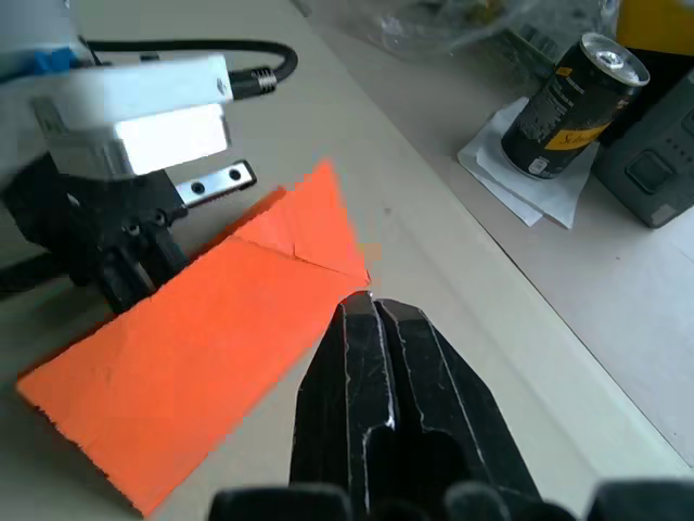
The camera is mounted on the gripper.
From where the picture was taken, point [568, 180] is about 34.8cm away.
